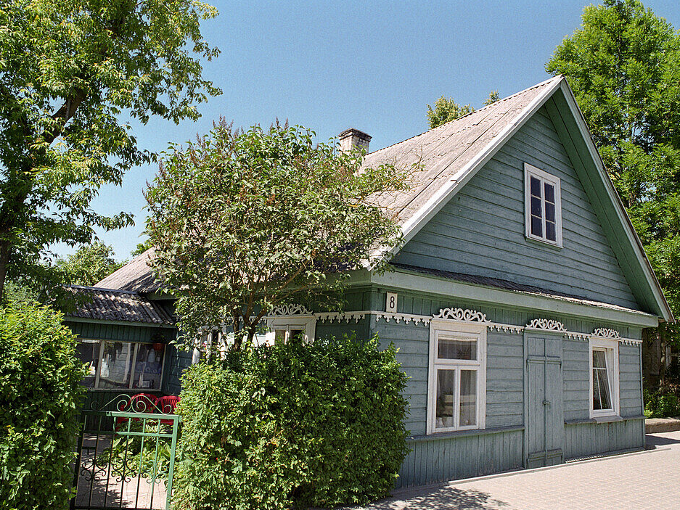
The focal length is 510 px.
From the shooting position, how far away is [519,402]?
913cm

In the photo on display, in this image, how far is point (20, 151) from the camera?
11428mm

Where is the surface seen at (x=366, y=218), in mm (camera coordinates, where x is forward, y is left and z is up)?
(6347, -339, 461)

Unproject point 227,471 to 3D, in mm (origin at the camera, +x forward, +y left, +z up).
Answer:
(5681, 1243, -2408)

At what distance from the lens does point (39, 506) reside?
4.76 m

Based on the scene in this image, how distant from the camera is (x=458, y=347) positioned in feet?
27.6

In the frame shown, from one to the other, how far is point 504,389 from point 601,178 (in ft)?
18.9

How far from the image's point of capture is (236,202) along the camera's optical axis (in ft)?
19.5

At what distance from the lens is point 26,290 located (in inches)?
493

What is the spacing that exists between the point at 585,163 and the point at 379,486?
28.7 feet

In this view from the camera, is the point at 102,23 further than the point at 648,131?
No

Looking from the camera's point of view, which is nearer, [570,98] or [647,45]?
[570,98]

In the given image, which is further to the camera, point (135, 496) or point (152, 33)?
point (152, 33)

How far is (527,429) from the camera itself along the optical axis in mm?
9204

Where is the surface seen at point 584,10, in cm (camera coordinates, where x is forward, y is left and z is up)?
(2401, -1174, 1173)

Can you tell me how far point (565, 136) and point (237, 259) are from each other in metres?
8.66

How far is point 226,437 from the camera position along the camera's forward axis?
18.7 feet

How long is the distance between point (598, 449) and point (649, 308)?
14.1ft

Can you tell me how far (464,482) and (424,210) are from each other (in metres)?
4.29

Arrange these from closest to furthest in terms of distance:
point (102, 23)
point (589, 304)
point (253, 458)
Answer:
point (253, 458), point (589, 304), point (102, 23)

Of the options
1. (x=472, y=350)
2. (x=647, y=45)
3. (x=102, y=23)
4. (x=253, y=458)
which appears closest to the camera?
(x=253, y=458)

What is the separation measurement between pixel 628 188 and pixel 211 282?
63.9 feet

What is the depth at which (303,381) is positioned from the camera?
612 centimetres
